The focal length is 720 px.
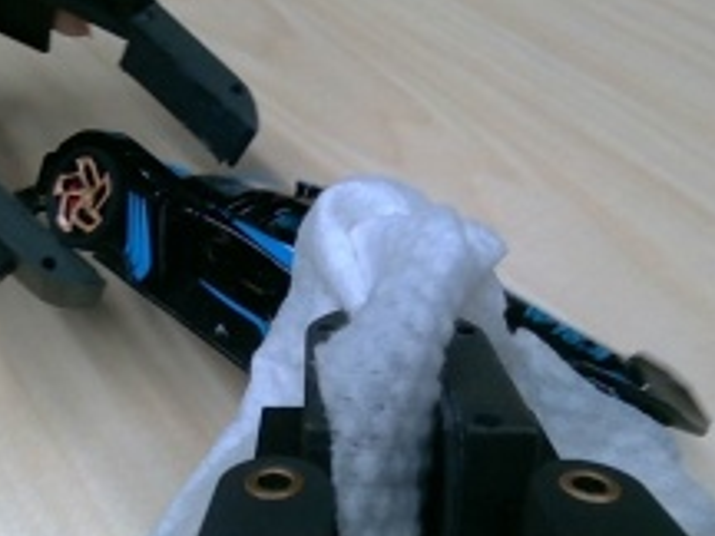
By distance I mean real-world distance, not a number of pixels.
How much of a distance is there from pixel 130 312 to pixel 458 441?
0.475ft

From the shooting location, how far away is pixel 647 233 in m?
0.211

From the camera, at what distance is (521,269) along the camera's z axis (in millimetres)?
204

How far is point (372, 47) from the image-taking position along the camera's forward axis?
0.912 feet

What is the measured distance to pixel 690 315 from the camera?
19.2 centimetres

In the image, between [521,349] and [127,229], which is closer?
[521,349]

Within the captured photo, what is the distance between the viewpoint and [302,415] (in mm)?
82

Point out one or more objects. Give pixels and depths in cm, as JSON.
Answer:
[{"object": "bunched white wipe", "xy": [395, 272], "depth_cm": 9.7}]

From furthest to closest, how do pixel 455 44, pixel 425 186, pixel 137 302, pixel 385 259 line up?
pixel 455 44, pixel 425 186, pixel 137 302, pixel 385 259

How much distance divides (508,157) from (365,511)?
174 mm

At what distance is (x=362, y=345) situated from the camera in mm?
87

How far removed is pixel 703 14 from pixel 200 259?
222 mm

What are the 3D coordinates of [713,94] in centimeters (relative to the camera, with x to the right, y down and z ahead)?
(11.9, -5.8, 25.1)

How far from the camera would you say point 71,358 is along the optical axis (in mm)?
189

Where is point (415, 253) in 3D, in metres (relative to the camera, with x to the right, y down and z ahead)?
(0.008, -0.002, 0.099)

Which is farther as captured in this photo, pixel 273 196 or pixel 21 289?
pixel 21 289

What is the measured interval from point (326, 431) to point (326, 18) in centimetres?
24.5

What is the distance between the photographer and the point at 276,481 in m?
0.069
